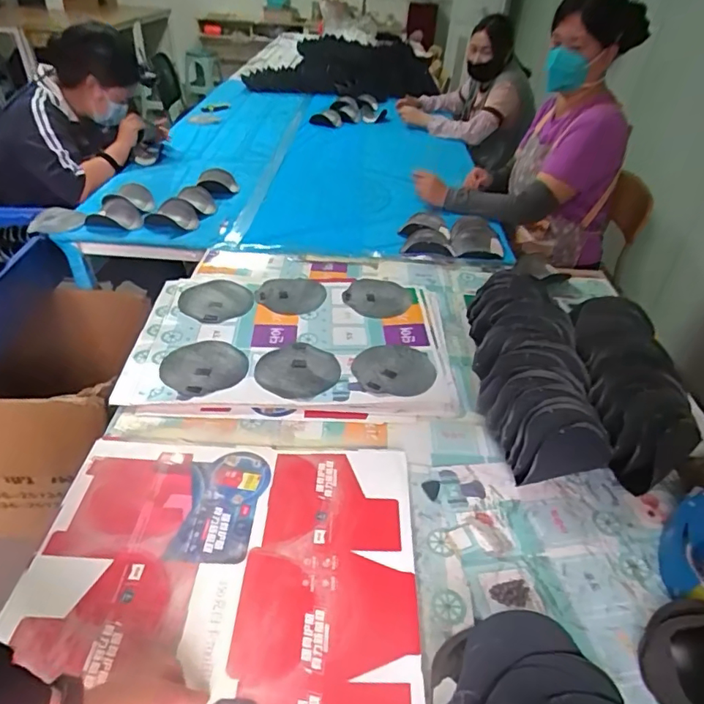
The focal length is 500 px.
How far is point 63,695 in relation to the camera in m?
0.380

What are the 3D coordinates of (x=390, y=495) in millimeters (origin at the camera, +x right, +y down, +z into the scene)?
(54, 203, 714)

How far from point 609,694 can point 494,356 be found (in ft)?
1.694

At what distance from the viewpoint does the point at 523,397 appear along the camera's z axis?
779 mm

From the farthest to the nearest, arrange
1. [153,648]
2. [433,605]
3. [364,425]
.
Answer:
[364,425], [433,605], [153,648]

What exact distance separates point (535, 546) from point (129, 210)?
4.412 ft

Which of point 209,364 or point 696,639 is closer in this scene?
point 696,639

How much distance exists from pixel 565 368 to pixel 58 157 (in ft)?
5.562

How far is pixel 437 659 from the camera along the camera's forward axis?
55.8 centimetres

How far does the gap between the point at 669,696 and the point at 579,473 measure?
0.304 m

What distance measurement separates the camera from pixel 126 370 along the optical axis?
0.907 m

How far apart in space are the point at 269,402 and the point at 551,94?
5.134 feet

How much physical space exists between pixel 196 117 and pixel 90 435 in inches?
75.07

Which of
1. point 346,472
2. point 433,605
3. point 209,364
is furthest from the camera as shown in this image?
point 209,364

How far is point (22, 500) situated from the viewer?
4.278 ft

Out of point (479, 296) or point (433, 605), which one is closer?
point (433, 605)

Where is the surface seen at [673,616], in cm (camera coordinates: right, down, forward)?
(36.7, 30.2, 57.5)

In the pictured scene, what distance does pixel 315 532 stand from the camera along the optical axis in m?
0.667

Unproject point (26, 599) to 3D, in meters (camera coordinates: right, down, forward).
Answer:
(-0.373, 0.284, 0.578)

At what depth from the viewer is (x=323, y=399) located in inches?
34.13

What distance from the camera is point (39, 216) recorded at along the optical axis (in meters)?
1.399

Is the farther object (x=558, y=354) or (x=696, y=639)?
(x=558, y=354)

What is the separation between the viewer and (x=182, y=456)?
2.489 feet
